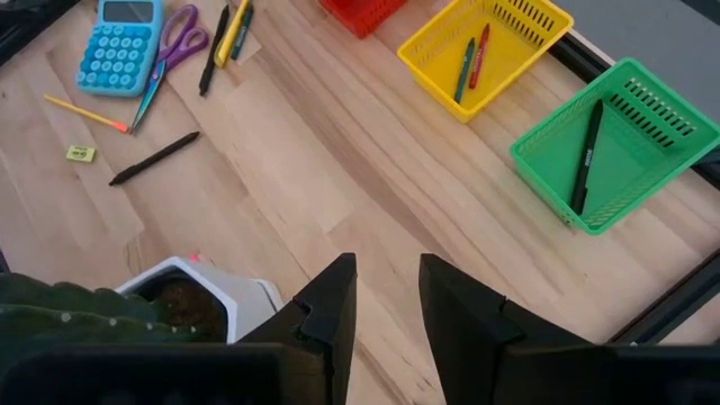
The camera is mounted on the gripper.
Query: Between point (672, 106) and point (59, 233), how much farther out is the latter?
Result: About 151mm
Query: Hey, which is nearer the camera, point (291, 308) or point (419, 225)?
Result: Point (291, 308)
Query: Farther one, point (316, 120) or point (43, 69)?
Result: Point (43, 69)
